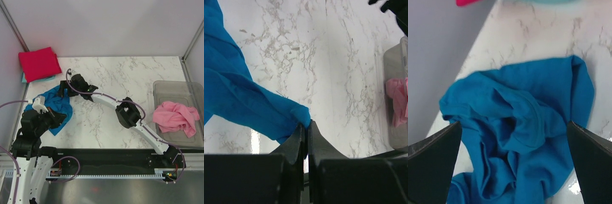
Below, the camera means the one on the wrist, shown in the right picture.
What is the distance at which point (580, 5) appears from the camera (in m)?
0.239

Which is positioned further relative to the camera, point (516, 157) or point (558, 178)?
point (516, 157)

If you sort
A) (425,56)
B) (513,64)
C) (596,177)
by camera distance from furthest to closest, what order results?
(425,56), (513,64), (596,177)

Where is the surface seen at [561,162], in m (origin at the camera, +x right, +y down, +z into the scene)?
(0.060, 0.070, 0.217)

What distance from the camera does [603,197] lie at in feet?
0.287

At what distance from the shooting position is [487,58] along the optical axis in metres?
0.352

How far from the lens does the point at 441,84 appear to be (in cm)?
46.0

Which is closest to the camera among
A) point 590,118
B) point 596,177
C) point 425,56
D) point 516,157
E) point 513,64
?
point 596,177

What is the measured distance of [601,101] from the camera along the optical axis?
201 millimetres

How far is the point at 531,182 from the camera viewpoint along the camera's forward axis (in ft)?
0.718

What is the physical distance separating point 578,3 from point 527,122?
17.1cm

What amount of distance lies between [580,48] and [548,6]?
92 mm

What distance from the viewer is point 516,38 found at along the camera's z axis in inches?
12.10

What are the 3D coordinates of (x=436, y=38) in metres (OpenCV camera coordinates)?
(-0.155, -0.134, 0.396)

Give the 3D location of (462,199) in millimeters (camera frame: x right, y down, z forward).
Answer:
(-65, 136, 262)

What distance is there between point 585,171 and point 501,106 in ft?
0.464

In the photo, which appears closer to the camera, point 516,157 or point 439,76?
point 516,157

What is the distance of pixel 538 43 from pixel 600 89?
11.6 centimetres

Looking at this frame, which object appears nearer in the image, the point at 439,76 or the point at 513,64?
the point at 513,64

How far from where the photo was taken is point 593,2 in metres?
0.227

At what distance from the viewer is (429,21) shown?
1.219 ft

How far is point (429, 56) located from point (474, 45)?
104 mm

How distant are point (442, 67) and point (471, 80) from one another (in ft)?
0.551
